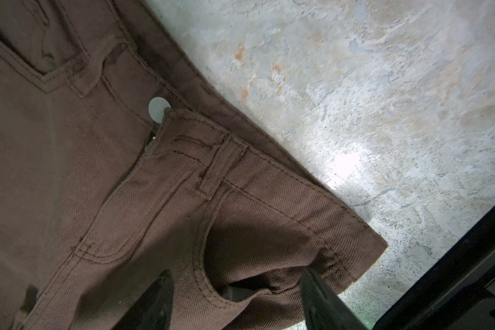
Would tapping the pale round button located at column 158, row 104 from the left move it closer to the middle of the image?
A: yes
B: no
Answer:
A: yes
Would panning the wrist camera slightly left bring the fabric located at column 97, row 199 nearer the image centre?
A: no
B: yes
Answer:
B: yes
